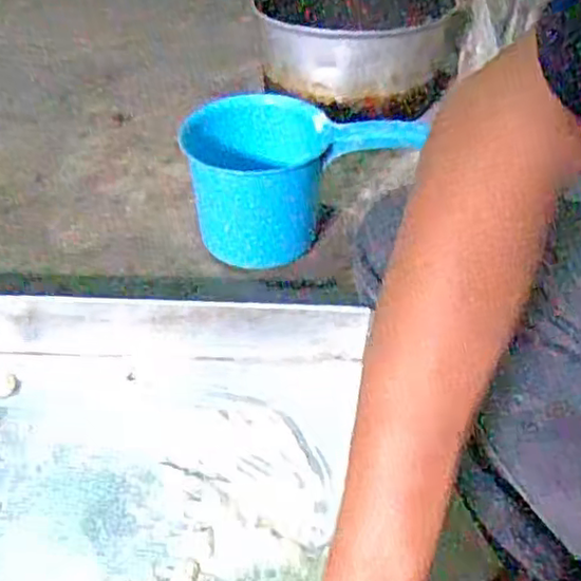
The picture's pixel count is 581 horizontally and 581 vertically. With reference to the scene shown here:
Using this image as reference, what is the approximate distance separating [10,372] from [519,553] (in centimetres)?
40.8

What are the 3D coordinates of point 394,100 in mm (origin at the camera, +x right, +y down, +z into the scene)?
(117, -216, 827)

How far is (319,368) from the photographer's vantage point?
23.42 inches

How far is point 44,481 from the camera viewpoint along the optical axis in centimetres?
49.2

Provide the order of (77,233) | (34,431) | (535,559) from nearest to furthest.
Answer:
(535,559) → (34,431) → (77,233)

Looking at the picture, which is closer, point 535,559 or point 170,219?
point 535,559

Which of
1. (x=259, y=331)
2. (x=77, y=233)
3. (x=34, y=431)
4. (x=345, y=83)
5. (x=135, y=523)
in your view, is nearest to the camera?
(x=135, y=523)

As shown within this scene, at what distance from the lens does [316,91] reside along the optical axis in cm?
81.9

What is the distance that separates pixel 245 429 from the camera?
0.538m

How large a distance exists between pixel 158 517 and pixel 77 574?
0.066 m

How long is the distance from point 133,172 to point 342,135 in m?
0.272

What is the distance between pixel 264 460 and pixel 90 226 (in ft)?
1.159

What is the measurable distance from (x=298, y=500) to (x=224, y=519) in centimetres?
5.5

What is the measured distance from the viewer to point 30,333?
0.571 m

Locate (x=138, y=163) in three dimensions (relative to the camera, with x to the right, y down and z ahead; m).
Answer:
(-0.175, -0.146, 0.805)

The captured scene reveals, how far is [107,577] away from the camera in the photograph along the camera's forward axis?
17.29 inches

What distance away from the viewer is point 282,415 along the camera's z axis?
55.0cm

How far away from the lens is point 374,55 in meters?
0.800

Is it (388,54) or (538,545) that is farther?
(388,54)

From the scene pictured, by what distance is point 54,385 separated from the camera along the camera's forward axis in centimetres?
56.6

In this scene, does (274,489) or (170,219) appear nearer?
(274,489)

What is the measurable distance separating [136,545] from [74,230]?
0.383m

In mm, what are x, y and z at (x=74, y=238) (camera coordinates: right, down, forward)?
(-229, -55, 728)
